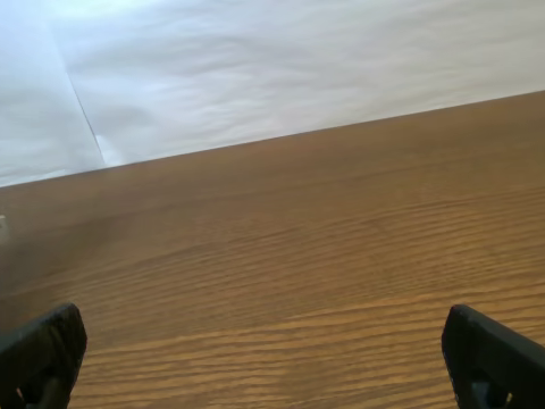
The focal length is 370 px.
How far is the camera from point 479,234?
0.374 m

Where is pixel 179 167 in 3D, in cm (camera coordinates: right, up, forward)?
(-14.9, 5.9, 59.6)

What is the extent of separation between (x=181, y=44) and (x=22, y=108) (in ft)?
0.886

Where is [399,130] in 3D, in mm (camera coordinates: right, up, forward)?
(202, 119, 602)

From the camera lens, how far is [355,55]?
580 millimetres

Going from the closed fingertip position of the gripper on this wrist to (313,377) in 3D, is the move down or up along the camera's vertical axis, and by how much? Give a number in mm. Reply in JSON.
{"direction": "down", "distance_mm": 94}

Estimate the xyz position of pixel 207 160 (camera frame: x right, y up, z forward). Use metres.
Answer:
(-0.106, 0.071, 0.602)

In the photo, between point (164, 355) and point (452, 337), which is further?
point (164, 355)

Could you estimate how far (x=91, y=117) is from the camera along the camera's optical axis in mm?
587

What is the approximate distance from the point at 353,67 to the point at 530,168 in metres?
0.287

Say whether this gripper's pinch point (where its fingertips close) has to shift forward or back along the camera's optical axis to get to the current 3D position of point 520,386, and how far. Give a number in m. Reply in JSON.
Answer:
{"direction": "back", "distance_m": 0.030}

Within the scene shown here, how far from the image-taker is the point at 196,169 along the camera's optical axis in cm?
58.0

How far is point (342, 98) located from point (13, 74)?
1.658 ft

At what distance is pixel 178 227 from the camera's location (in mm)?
454

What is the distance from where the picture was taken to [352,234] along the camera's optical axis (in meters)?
0.400

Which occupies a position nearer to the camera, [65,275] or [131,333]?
[131,333]

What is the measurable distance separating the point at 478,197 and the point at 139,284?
0.384m

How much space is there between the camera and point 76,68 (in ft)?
1.787

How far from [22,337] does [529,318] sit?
33.2 centimetres

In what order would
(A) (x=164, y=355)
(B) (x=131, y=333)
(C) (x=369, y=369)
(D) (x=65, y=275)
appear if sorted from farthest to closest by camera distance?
(D) (x=65, y=275), (B) (x=131, y=333), (A) (x=164, y=355), (C) (x=369, y=369)

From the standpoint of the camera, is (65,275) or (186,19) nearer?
(65,275)

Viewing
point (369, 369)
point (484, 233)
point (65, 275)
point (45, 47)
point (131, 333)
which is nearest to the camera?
point (369, 369)

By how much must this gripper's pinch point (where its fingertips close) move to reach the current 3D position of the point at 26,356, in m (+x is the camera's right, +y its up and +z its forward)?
(-0.050, -0.001, -0.022)

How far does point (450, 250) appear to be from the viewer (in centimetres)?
36.0

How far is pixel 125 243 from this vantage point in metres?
0.441

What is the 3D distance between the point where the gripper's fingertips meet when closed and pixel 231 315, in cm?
24.1

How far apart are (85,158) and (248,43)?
1.087ft
